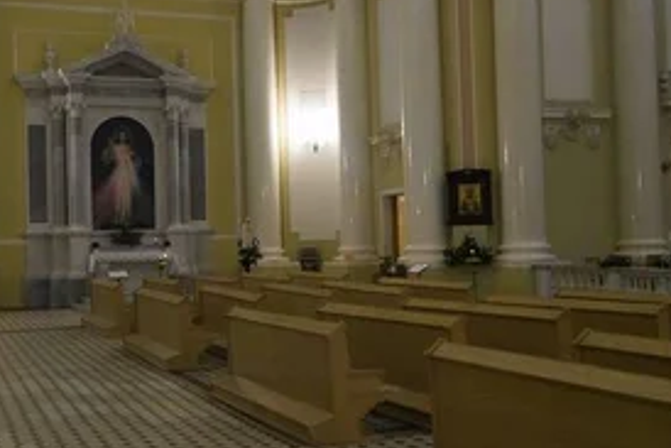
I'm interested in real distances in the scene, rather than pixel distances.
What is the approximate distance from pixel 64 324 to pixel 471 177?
21.7ft

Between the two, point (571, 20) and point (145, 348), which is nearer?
point (145, 348)

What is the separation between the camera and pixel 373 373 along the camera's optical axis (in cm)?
591

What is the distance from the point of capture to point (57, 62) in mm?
16475

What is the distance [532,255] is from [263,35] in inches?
293

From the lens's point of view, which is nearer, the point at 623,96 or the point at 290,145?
the point at 623,96

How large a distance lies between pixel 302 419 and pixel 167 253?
11.6 meters

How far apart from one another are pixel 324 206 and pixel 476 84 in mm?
5235

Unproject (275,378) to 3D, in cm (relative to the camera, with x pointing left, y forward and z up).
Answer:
(44, 644, -112)

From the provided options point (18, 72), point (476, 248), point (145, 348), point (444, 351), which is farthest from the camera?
point (18, 72)

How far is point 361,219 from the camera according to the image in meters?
16.7

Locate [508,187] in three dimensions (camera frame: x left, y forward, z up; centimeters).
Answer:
(-255, 1386, 55)

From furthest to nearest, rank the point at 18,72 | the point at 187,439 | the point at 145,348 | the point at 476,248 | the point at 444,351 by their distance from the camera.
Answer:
the point at 18,72, the point at 476,248, the point at 145,348, the point at 187,439, the point at 444,351

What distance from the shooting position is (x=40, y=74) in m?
16.2

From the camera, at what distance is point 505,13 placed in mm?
13918

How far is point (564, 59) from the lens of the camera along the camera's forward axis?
577 inches

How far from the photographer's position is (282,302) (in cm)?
918

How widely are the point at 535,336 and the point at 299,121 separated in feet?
42.1

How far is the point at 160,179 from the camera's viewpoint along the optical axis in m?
17.3

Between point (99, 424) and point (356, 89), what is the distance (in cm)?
1163

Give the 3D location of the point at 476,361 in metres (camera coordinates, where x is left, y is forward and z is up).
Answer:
(-0.63, 4.19, -0.63)

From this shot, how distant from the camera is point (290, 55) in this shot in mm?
18509

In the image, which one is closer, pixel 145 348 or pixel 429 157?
pixel 145 348
